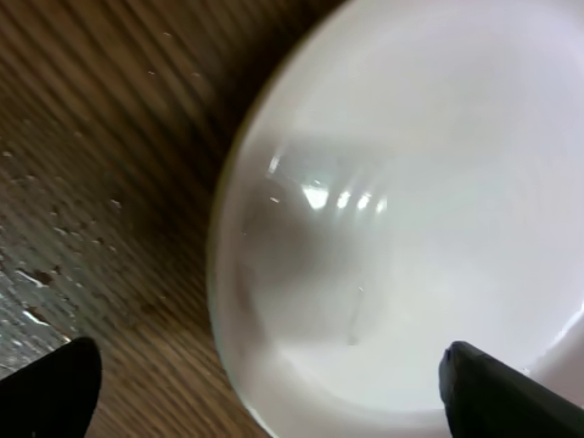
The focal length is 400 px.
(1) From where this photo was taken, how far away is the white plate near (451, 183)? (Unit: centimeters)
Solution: Around 15.6 cm
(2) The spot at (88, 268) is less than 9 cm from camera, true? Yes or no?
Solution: No
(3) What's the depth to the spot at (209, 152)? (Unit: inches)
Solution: Around 5.0 in
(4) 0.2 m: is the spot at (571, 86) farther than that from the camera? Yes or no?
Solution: No
